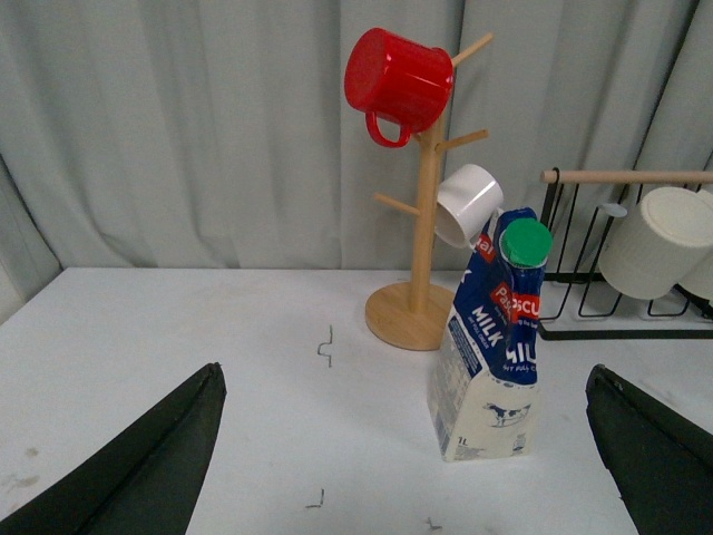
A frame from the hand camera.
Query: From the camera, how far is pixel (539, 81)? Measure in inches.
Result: About 18.4 in.
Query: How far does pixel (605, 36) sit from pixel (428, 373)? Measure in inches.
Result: Approximately 15.5 in.
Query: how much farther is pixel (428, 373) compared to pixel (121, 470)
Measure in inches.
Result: It's 15.6 in farther away.
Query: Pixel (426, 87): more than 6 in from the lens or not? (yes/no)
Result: Yes
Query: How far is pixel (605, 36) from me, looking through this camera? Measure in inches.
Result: Maybe 17.8 in.
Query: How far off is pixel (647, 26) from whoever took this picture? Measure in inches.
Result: It's roughly 17.1 in from the lens.
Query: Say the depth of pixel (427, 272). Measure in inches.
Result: Pixel (427, 272) sits about 19.7 in away.
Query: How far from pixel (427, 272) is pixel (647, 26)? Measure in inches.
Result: I'd say 12.9 in.
